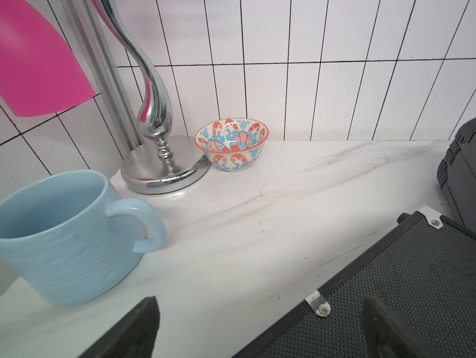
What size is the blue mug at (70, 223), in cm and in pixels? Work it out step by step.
True span ~ 12.1 cm
Edge pixels: (37, 181), (117, 282)
Apparent span = sqrt((117 - 37)**2 + (282 - 181)**2) = 129 px
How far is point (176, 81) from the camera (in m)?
0.41
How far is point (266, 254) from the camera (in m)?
0.23
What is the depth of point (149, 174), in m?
0.33
